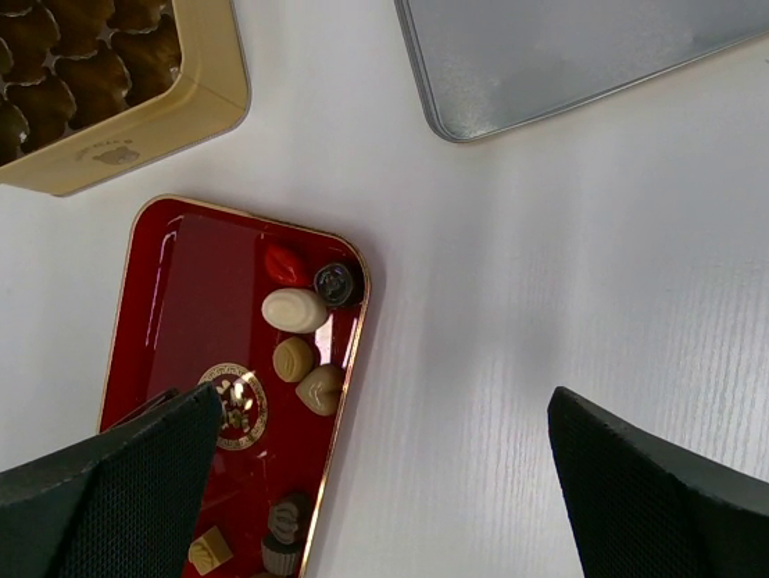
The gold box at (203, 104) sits 29.7 cm from the camera.
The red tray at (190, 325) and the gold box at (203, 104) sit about 13.4 cm from each other.
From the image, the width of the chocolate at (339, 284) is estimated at 2.7 cm.
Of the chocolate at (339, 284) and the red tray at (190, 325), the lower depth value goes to the chocolate.
